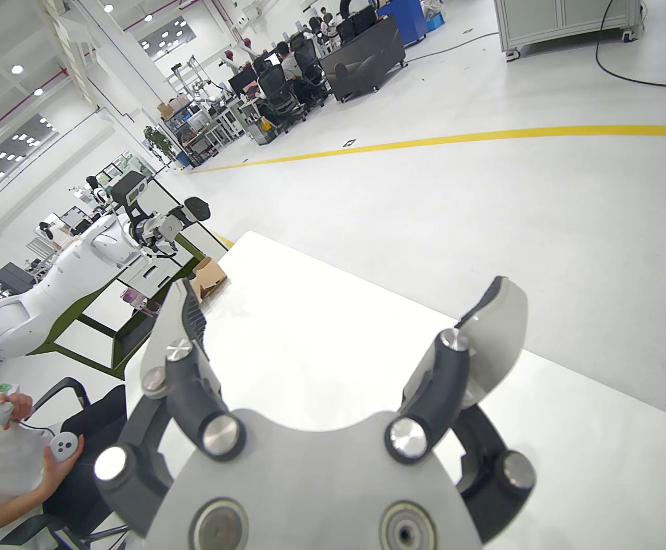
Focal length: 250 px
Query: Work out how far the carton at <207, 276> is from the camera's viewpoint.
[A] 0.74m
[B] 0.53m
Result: [A]
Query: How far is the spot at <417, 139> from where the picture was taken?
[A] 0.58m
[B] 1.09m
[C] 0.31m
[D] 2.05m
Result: [D]
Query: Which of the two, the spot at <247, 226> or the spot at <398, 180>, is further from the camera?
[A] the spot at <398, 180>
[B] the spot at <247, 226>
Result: [B]
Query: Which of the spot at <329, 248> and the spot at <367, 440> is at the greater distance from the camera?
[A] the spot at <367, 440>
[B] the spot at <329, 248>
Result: [B]
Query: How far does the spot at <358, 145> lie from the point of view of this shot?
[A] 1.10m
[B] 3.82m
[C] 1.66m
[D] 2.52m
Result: [D]
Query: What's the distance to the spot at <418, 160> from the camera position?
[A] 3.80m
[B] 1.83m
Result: [B]
